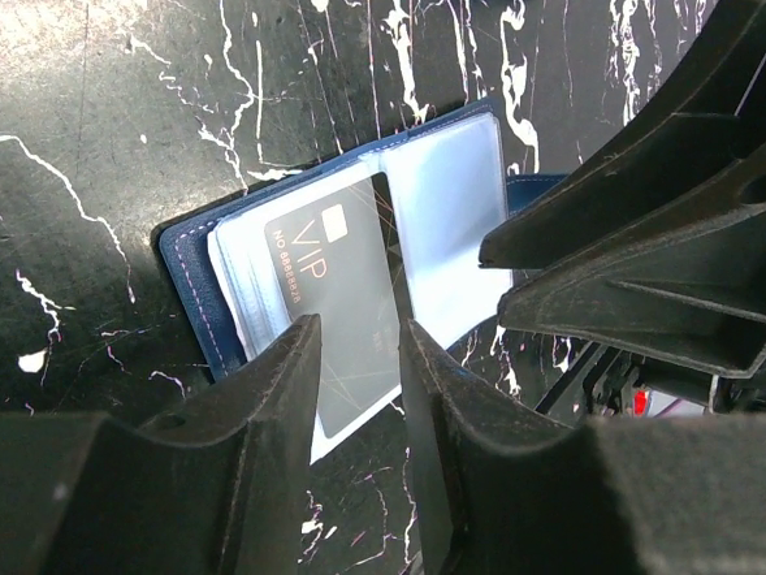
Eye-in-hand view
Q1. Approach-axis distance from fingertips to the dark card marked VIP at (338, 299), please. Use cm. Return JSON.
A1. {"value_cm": 2.4}

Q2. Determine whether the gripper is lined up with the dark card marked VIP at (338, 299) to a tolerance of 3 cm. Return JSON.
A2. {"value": true}

